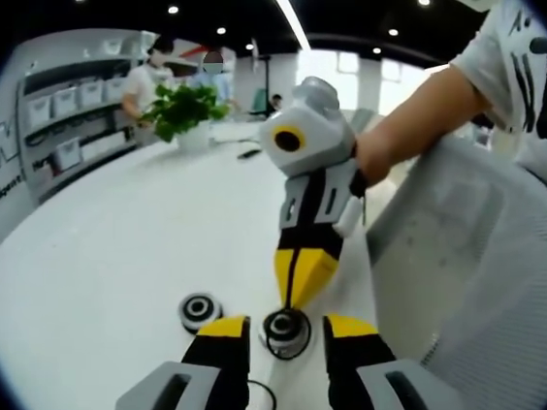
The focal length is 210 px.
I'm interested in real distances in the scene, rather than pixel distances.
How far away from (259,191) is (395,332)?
0.354m

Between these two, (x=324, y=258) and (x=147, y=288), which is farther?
(x=147, y=288)

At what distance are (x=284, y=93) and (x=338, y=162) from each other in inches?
208.80

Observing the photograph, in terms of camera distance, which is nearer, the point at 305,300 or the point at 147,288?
the point at 305,300

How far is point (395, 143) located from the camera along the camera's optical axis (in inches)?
8.63

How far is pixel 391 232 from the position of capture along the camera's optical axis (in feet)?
0.874

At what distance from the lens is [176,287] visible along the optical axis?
0.676 feet

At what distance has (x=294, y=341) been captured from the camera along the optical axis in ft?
0.452

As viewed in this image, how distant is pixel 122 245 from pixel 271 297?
258 mm

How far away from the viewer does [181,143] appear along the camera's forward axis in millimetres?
764

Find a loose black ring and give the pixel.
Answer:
(274, 403)

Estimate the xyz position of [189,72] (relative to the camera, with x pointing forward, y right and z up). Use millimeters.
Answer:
(2874, -1491, 2365)

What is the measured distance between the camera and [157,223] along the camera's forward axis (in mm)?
328

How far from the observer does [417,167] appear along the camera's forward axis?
0.239 m

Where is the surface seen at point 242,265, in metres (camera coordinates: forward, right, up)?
(0.242, -0.038, -0.073)

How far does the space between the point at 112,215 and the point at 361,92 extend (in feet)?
17.568

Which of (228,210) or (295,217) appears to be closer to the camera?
(295,217)

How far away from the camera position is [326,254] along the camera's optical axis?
14.2 centimetres
